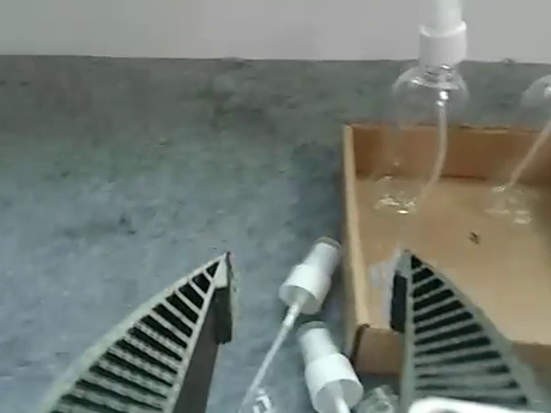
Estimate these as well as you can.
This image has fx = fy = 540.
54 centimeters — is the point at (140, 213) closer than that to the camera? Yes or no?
yes

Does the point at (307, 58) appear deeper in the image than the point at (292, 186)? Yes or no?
yes

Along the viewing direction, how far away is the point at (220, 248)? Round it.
Depth: 32 centimeters.

